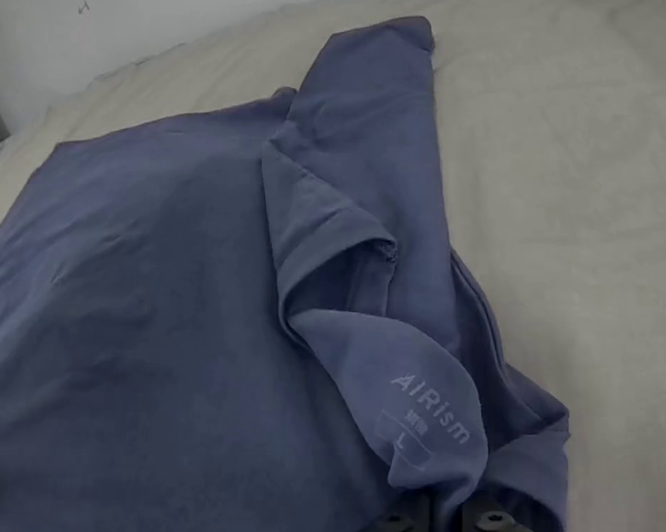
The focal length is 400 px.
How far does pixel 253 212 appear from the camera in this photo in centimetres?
22.7

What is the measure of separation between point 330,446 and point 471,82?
0.872 ft

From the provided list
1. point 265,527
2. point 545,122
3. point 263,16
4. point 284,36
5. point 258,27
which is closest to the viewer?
point 265,527

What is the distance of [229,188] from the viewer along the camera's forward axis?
0.246m

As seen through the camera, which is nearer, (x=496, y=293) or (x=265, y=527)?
(x=265, y=527)

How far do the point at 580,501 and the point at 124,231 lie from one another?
28.2 cm

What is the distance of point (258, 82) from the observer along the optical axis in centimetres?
39.3

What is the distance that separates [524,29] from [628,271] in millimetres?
335

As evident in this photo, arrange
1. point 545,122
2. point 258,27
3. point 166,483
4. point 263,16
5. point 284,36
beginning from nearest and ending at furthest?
1. point 166,483
2. point 545,122
3. point 284,36
4. point 258,27
5. point 263,16

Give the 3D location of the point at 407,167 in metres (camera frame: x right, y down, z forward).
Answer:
(0.037, -0.052, 0.207)

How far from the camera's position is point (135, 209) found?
261 millimetres

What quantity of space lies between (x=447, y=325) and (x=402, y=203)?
0.072 meters

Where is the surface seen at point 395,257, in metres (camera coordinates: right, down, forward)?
(0.026, -0.004, 0.170)

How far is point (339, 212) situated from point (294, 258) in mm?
29

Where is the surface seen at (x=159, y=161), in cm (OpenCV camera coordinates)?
(-13.9, -8.2, 29.9)

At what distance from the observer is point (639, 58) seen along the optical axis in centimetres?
25.7

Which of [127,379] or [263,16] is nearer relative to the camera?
[127,379]

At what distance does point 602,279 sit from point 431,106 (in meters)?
0.164

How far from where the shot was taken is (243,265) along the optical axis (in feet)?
0.667

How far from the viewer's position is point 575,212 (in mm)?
163

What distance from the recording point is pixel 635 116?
0.201m

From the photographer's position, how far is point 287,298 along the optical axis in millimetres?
174

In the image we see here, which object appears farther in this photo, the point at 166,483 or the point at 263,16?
the point at 263,16
